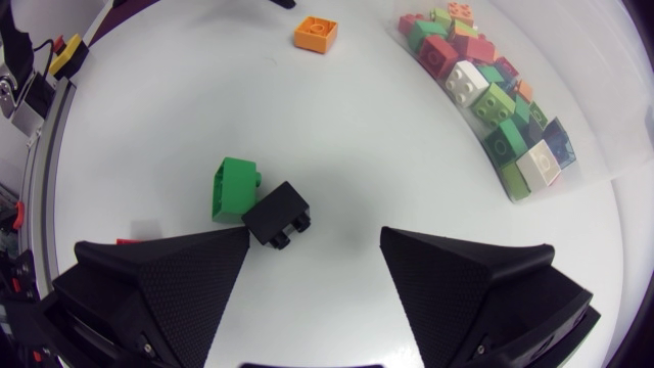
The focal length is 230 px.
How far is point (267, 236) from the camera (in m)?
0.11
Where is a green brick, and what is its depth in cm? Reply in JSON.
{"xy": [234, 188], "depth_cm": 11.8}
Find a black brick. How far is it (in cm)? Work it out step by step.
Pixel: (276, 216)
Opposite edges: (256, 237), (302, 198)
Size in the image = √((302 − 256)² + (237 − 198)²) = 60 px
Actual size ≈ 3.1 cm
Depth = focal length × actual size / size in the image = 230 × 3.1 / 60 = 11.9 cm
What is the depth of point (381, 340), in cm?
11.7
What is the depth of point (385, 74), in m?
0.19
